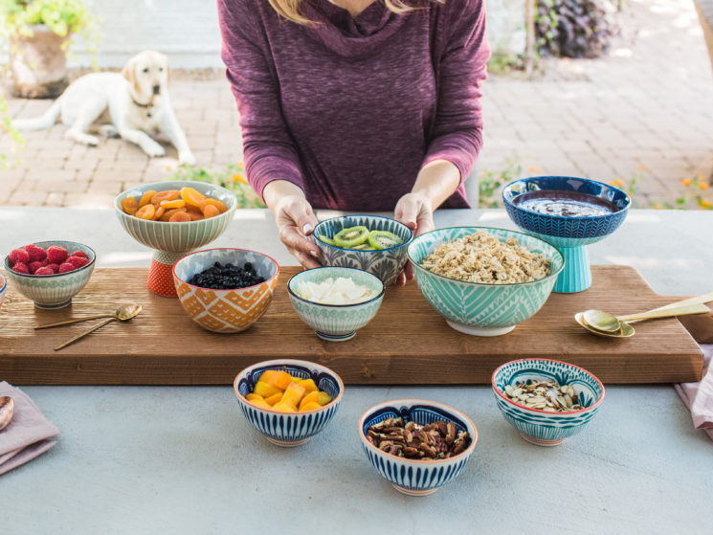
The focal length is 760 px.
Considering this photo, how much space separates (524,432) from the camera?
1.19 metres

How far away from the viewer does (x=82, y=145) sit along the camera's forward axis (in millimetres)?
5180

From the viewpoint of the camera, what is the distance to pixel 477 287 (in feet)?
4.27

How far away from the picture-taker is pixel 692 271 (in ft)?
5.98

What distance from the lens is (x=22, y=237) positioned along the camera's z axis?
1894mm

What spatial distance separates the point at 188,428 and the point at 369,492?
12.7 inches

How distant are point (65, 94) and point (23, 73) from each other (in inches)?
32.5

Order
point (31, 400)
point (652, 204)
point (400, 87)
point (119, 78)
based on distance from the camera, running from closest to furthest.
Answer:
1. point (31, 400)
2. point (400, 87)
3. point (652, 204)
4. point (119, 78)

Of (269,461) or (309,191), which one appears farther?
(309,191)

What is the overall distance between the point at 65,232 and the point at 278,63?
705mm

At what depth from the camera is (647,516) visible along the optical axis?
1062mm

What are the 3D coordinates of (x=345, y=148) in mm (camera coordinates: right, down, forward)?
(-30, -332, 2136)

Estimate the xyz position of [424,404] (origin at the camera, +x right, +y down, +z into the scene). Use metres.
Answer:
(0.10, 0.21, 1.15)

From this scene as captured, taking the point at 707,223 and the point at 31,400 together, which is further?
the point at 707,223

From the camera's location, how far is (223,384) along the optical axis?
134cm

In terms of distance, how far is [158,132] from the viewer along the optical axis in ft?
17.1

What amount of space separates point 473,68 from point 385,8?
277 millimetres

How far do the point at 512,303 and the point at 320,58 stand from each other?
0.97m

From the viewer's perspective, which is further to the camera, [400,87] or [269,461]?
[400,87]

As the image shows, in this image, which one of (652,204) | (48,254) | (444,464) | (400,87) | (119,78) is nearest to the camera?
(444,464)

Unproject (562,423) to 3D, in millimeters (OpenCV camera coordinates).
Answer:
(305, 232, 1149)

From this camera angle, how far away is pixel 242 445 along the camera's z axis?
3.86 ft

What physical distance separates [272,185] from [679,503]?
44.7 inches
